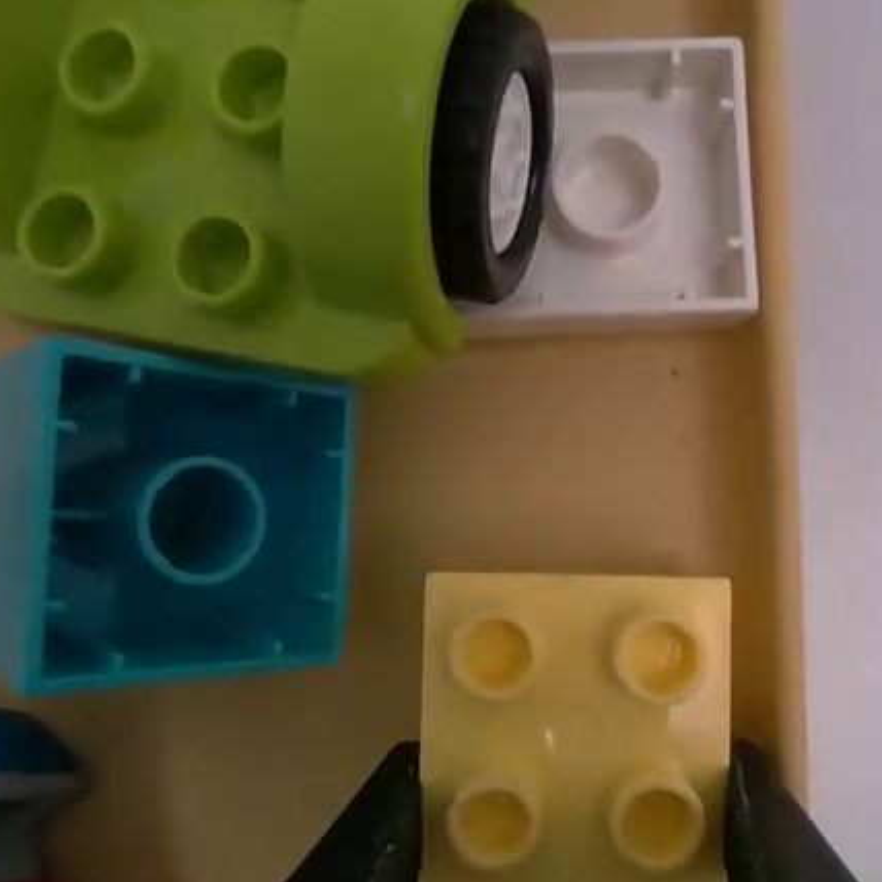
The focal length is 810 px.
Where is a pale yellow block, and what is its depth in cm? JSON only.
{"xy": [573, 691], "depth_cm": 8.2}
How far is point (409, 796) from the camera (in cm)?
7.9
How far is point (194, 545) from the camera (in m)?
0.09
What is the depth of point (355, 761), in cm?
10.1
